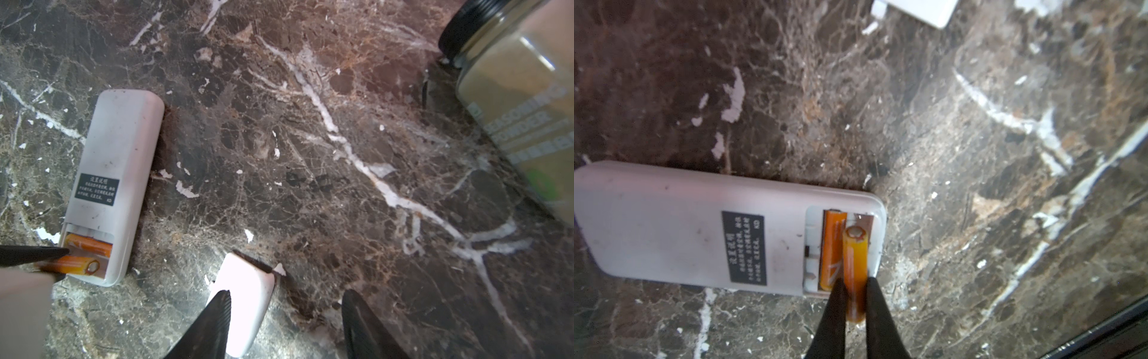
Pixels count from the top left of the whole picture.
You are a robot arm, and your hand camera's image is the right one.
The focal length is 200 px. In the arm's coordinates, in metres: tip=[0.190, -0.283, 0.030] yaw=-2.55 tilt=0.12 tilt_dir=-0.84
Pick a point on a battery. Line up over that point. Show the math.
Battery: at (855, 269)
Going straight down, the gripper lands at: (852, 289)
Offset right in the image: about 0.002 m
Offset up in the image: about 0.017 m
Image right, in the arm's axes = (cos(yaw), sin(yaw)) = (cos(-2.55), sin(-2.55)) = (-0.830, -0.558)
Image up, in the arm's axes = (-sin(yaw), cos(yaw)) = (0.558, -0.830)
Move = offset right * image right + offset up * image up = 0.002 * (-0.830, -0.558) + 0.017 * (0.558, -0.830) = (0.008, -0.015) m
New position = tip + move = (0.190, -0.283) + (0.008, -0.015) = (0.198, -0.298) m
Distance to move = sqrt(0.008^2 + (-0.015)^2) = 0.017 m
Lined up before moving (within 0.02 m)? 0.017 < 0.02, so yes
